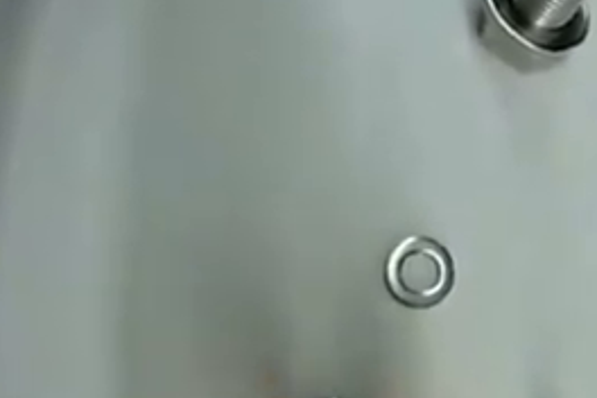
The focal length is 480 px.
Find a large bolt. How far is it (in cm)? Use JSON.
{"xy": [534, 16], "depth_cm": 12.0}
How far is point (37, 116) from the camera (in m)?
0.140
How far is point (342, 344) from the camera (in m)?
0.127
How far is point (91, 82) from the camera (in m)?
0.141
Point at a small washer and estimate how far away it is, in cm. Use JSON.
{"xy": [419, 290], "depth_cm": 12.8}
